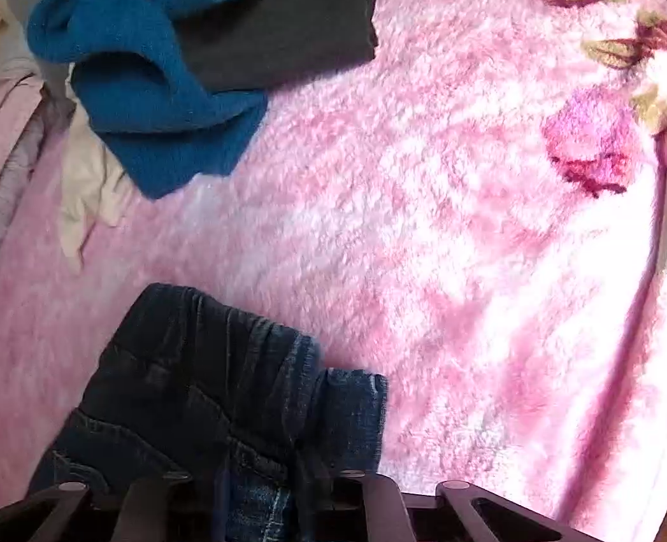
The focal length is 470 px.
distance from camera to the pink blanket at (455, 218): 211 millimeters
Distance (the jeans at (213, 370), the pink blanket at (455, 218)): 125 millimeters
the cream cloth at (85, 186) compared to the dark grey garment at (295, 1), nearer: The dark grey garment
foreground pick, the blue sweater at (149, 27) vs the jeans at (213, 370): The jeans
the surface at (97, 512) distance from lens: 73 millimeters
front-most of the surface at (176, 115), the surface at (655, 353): The surface at (655, 353)
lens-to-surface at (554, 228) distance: 183 millimeters
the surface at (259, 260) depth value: 276 millimeters
